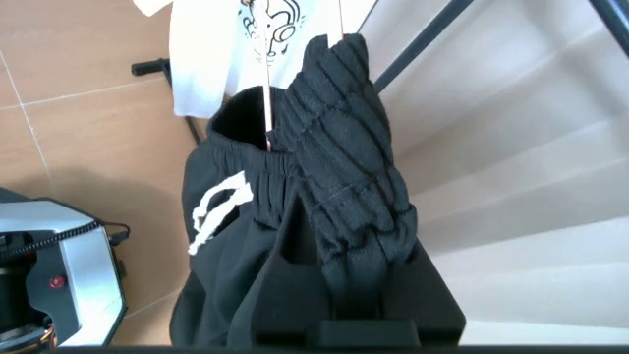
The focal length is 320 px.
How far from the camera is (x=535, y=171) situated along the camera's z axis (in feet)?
1.935

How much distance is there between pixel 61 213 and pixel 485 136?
1.036 m

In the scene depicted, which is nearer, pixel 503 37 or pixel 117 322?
pixel 503 37

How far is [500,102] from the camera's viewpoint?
1.977ft

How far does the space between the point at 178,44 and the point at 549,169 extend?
0.799m

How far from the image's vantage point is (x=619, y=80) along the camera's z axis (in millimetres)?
443

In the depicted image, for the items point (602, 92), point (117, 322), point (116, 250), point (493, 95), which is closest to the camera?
point (602, 92)

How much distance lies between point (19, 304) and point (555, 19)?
123.2 centimetres

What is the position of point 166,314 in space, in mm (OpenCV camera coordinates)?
(-468, 446, 1031)

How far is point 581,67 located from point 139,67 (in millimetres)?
1334

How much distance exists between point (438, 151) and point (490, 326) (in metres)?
0.504

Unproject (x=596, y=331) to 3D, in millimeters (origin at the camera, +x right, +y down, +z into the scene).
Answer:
(552, 297, 600)

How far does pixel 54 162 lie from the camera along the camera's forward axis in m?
1.040

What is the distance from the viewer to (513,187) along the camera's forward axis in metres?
0.638

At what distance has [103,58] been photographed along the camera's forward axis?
121.0cm

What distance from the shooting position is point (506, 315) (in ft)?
2.591

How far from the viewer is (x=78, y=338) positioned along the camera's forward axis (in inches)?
28.99

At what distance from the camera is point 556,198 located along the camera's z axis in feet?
1.877

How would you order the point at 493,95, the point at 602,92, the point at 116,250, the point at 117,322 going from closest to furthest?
the point at 602,92 < the point at 493,95 < the point at 117,322 < the point at 116,250

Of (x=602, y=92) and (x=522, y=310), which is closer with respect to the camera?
(x=602, y=92)

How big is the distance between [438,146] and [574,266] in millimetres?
357

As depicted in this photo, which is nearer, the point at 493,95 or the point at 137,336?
the point at 493,95

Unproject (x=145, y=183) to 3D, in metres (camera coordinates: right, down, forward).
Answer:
(-0.588, 0.021, 1.135)
